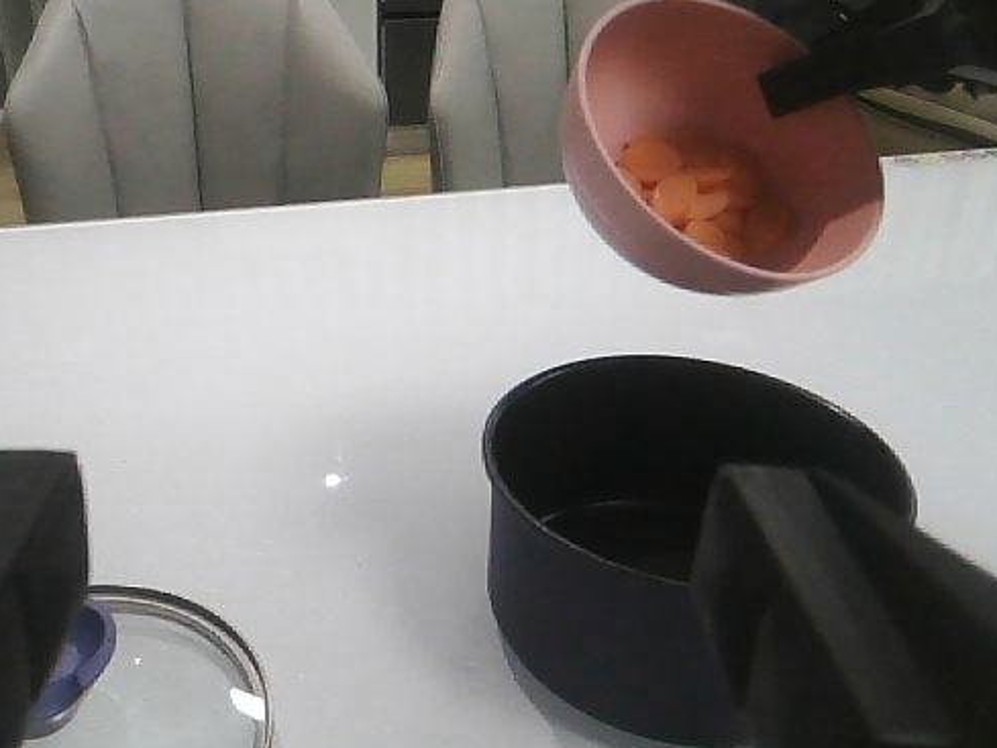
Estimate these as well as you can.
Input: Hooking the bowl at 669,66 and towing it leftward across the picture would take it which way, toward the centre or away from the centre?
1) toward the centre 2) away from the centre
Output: 1)
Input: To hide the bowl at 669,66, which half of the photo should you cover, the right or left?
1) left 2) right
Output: 2)
